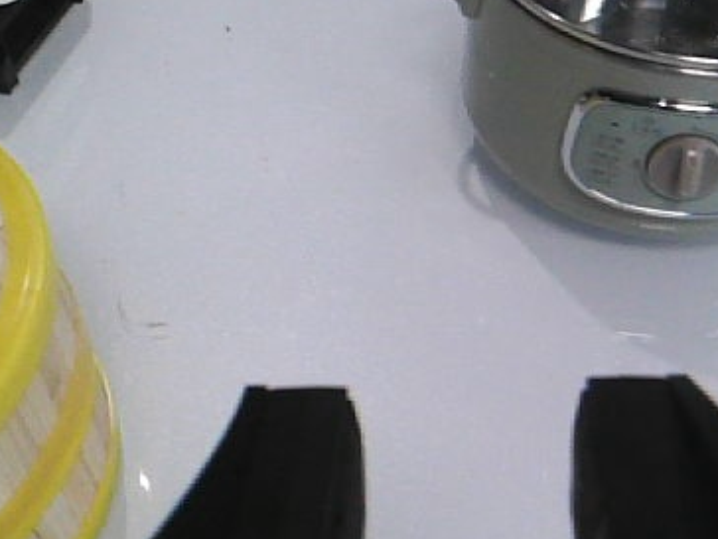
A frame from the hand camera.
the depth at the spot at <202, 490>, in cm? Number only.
9.6
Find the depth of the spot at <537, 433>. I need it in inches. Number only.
18.8
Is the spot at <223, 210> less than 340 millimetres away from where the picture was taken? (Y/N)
N.
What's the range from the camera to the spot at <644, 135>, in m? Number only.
0.464
